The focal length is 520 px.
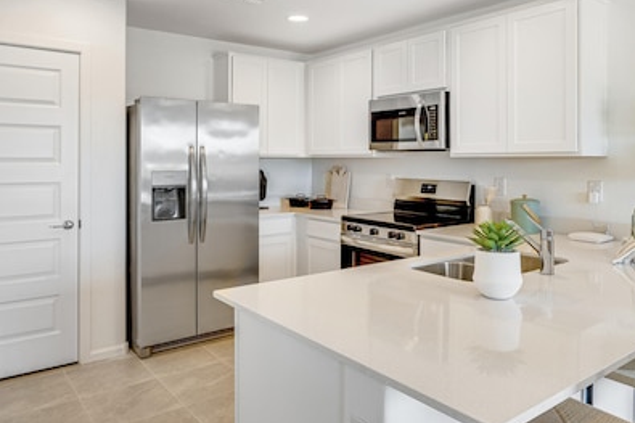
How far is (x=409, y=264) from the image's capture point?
92.3 inches

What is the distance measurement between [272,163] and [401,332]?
12.4 ft

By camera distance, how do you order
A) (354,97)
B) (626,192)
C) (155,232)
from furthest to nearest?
1. (354,97)
2. (155,232)
3. (626,192)

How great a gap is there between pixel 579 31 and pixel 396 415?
8.19 feet

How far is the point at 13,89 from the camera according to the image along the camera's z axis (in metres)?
3.08

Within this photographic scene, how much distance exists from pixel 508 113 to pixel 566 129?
39 centimetres

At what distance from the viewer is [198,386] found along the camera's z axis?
3.16 metres

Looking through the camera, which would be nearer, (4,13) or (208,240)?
(4,13)

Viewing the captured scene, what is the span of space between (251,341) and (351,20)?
290 cm

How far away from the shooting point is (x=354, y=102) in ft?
14.2

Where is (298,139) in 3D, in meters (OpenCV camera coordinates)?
(-0.18, -0.68, 4.83)

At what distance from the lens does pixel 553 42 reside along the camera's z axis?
9.61 ft

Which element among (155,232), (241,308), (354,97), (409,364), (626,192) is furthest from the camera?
(354,97)

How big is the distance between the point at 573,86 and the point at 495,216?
1.08 m

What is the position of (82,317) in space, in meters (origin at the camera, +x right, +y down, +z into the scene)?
(-1.54, 0.69, 3.46)

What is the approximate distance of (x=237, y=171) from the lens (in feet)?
13.0

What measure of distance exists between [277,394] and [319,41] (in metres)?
3.62

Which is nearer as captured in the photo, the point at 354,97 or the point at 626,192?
the point at 626,192

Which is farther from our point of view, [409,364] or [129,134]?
[129,134]

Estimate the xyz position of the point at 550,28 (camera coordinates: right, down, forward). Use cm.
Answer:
(135, -107, 293)

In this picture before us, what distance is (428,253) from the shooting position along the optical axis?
344 cm

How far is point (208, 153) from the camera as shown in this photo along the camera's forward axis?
12.4 feet

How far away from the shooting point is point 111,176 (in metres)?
3.48
